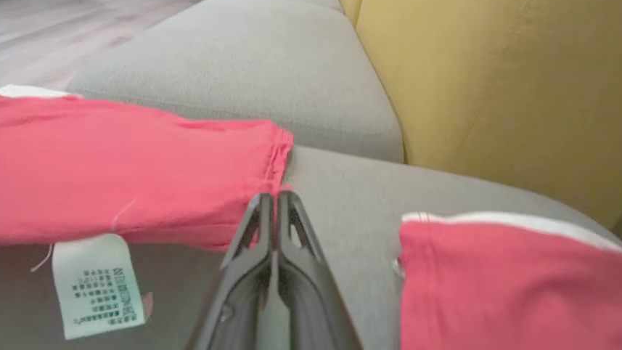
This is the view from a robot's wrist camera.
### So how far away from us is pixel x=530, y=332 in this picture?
Close to 16.8 centimetres.

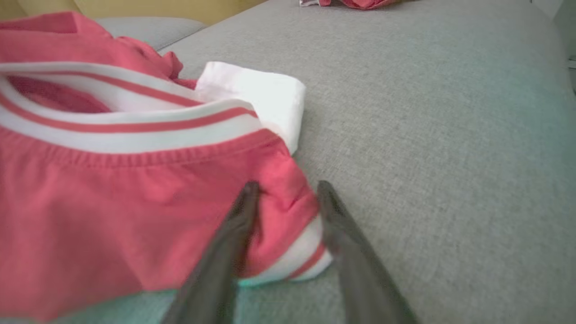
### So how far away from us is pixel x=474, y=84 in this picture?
Close to 14.7 centimetres.

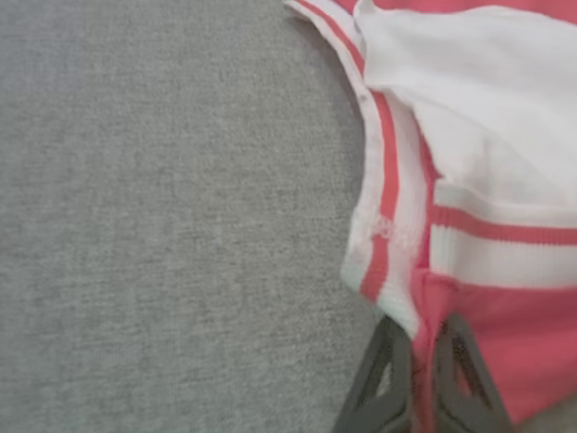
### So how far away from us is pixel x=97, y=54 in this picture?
Close to 19.2 centimetres.

